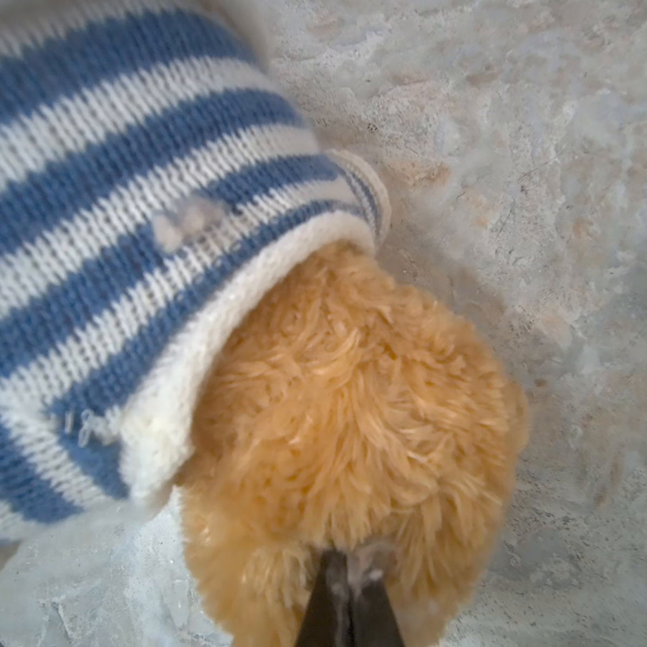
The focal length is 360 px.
end effector aim correction toward the striped sweater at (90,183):
left: 0.047 m, up: 0.083 m
gripper approach offset of the striped sweater:
0.015 m
